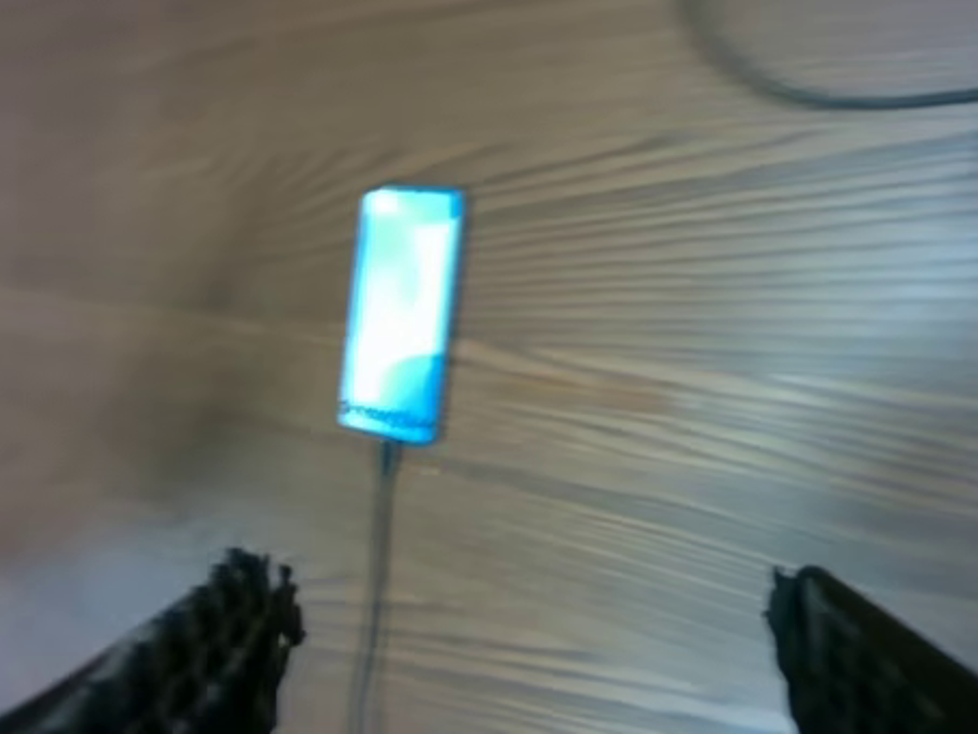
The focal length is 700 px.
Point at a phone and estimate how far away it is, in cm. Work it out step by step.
Pixel: (411, 214)
Edge pixels: (386, 436), (415, 185)
Size in pixels = √((415 - 386)² + (436 - 185)²) = 253 px
Real size ≈ 15.9 cm
Distance = focal length × real size / size in pixels = 700 × 15.9 / 253 = 44.0 cm
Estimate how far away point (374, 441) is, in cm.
46.0
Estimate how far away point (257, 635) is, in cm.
7.9
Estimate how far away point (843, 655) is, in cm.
7.7
